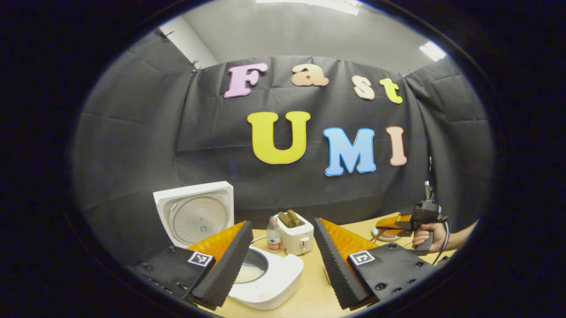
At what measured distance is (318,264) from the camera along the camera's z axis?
469mm

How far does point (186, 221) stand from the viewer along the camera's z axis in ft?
0.988

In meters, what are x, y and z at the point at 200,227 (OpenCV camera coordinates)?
(-0.264, 0.241, 0.348)

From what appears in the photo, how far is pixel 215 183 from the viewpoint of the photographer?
0.411 metres

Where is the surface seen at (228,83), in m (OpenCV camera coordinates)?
(-0.379, -0.622, 0.802)

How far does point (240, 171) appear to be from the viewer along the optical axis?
80.3cm

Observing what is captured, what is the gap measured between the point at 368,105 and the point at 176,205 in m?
1.188

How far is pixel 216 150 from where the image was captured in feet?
2.597

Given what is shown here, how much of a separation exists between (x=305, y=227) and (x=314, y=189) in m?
0.297

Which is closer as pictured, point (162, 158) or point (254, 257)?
point (254, 257)

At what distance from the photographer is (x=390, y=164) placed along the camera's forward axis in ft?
2.667

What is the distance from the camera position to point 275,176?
2.674ft

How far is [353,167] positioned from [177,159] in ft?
3.810

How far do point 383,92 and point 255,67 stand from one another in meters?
1.025

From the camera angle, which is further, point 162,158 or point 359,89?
point 359,89

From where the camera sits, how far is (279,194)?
819 mm

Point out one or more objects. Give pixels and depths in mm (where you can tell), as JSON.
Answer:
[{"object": "white toaster", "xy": [294, 232], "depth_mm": 554}, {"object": "white rice cooker", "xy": [269, 285]}, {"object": "water bottle", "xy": [273, 240]}]
